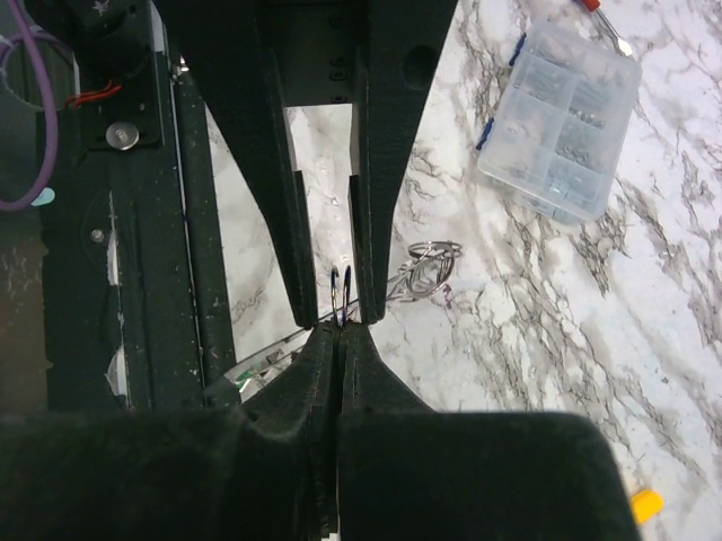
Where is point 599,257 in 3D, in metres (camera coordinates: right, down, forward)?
(0.252, -0.017, 0.471)

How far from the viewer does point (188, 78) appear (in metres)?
0.461

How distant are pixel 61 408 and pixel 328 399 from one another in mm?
388

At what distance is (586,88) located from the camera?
478 millimetres

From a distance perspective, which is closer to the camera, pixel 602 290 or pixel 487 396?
pixel 487 396

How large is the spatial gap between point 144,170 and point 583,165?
0.436 m

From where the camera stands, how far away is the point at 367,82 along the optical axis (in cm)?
10.1

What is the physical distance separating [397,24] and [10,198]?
0.452m

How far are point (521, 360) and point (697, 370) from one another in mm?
196

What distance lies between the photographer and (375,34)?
3.71 inches

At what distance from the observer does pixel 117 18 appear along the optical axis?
0.375m

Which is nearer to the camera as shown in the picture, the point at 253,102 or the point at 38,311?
the point at 253,102

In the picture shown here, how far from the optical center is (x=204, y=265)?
41.6cm

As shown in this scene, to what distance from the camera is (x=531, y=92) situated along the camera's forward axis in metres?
0.464

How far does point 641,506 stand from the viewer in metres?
0.401

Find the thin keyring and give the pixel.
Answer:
[341, 295]

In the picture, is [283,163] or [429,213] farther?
[429,213]

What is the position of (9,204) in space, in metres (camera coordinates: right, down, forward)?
(-0.296, -0.058, 0.364)
